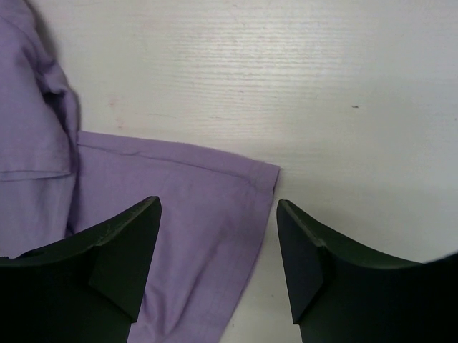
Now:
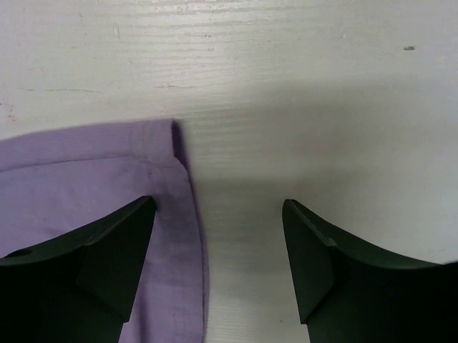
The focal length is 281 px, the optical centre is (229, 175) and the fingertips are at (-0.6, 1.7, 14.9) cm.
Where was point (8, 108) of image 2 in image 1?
[120, 122]
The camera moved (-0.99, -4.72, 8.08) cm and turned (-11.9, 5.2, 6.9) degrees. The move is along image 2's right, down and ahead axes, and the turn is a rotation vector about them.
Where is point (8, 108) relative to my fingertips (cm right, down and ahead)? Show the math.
Same point in image 1: (120, 122)
Lens distortion: small
Corrected for the turn = (120, 122) rotated by (11.9, -5.2, -6.9) degrees = (72, 71)
Shift in x = 72 - 8 = 64 px
Pixels from centre = 72 - 229 = -157 px
Depth = (focal length × move right - pixels from centre × move ahead) / shift = (281 × (-0.99) - (-157) × 8.08) / 64 = (-278.19 - (-1268.56)) / 64 = 990.37 / 64 = 15.5 cm
Right of the camera ≈ -12.4 cm
Down from the camera ≈ -3.8 cm
From the fingertips = (right, down, depth) - fingertips = (-12.4, -3.8, 15.5) - (-0.6, 1.7, 14.9) = (-11.8, -5.5, 0.6) cm
Between the fingers? no
